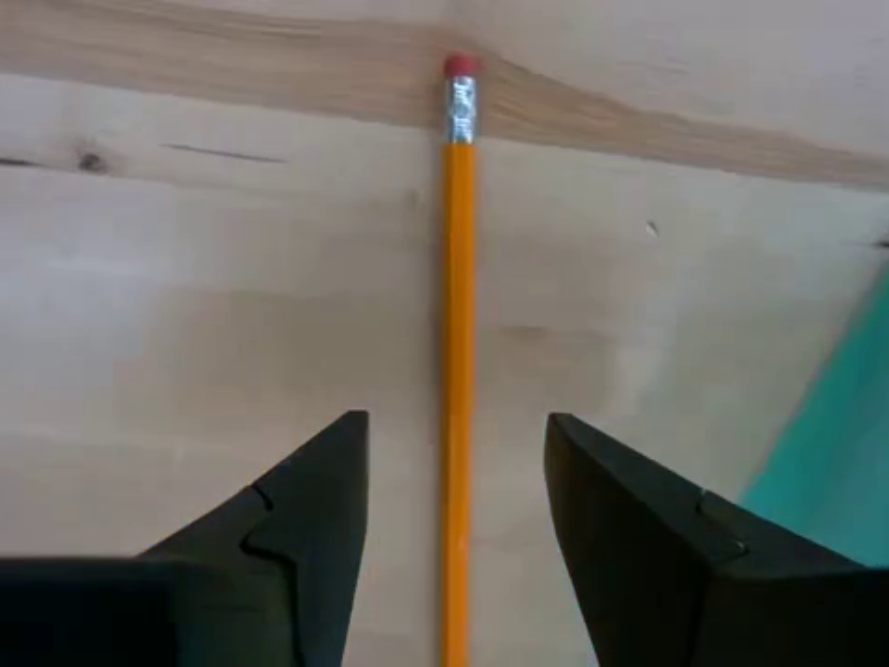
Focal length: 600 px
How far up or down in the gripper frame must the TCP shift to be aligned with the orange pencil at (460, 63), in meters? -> up by 0.068
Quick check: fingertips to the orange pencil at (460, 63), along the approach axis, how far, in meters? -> 0.053
